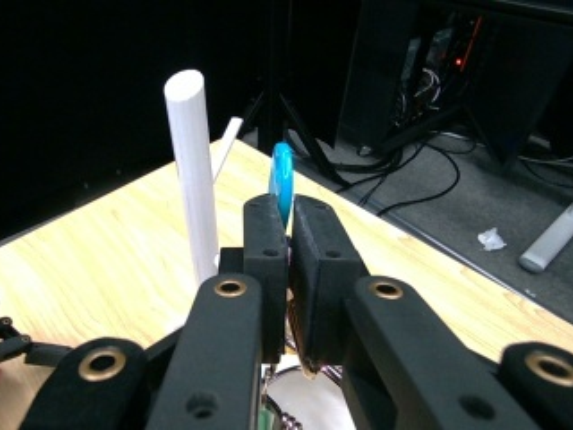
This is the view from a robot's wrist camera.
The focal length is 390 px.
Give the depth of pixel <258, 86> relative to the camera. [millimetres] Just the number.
1545
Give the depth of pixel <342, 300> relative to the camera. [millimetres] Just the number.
80
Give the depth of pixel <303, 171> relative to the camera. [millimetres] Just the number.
1657
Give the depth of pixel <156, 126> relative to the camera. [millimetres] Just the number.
1340
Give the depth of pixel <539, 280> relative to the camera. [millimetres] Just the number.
1310
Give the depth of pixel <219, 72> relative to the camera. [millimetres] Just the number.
1416
